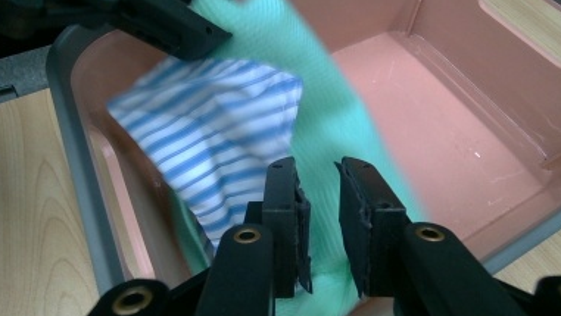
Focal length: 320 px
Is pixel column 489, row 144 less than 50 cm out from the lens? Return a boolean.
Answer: true
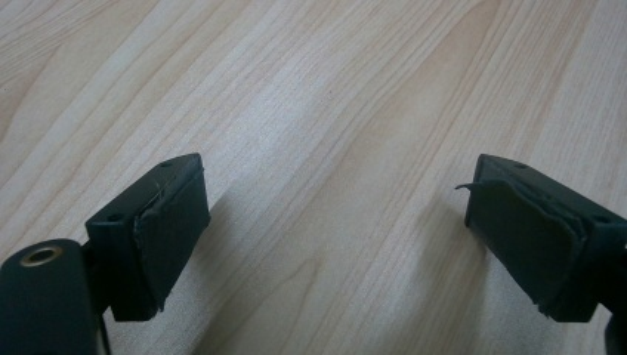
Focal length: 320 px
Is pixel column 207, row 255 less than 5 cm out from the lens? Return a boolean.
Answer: false
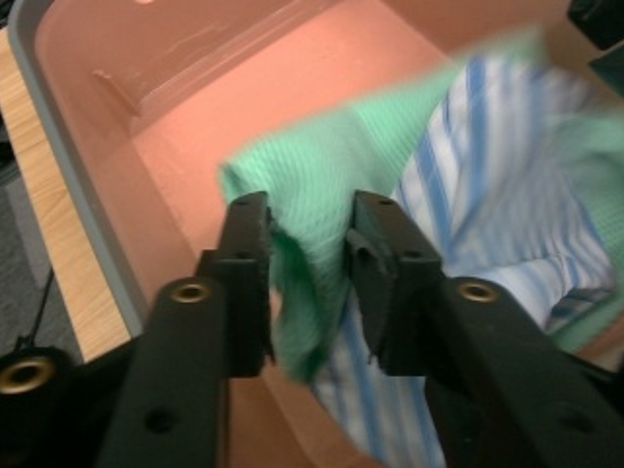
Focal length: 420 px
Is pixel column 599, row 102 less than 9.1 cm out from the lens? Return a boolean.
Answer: false
